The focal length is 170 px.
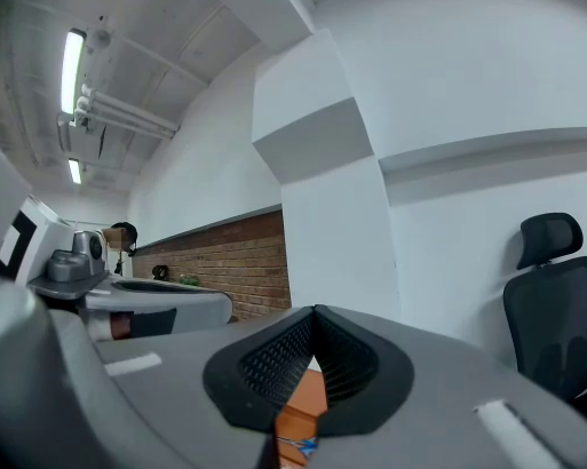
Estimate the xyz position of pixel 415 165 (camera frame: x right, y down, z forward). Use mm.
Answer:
(492, -280, 561)

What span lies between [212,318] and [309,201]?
0.58 metres

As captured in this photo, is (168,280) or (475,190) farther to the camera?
(168,280)

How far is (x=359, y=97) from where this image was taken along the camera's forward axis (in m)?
0.55

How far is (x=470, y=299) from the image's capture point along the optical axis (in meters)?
0.45

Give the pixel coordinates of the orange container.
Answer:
[301, 396]

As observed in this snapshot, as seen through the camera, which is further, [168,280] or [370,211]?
[168,280]

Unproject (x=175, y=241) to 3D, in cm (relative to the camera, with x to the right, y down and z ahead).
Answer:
(-135.7, 10.0, 183.6)

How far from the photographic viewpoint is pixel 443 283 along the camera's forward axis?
51.6 cm

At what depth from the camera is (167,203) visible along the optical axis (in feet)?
5.68

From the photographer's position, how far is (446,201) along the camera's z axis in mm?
508

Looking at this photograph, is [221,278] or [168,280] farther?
[168,280]

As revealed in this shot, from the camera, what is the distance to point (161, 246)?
7.031 ft

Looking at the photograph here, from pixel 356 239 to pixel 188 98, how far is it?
2.62 m

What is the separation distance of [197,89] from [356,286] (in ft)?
8.56

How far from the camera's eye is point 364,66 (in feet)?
1.76

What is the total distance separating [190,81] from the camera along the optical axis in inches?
57.78

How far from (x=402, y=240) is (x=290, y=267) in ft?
1.54
